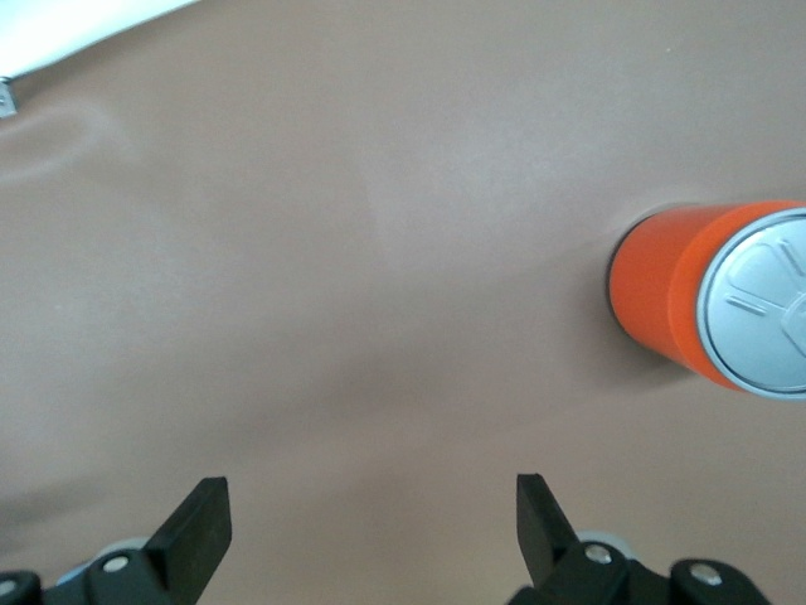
The sideways correction needed to align the end effector with the orange can is 27.2 centimeters right.
The along-axis distance from the fingertips to the orange can works out to 25.6 centimeters.
In the end effector frame, the vertical misalignment between the approach axis and the orange can is 4.5 centimeters up.
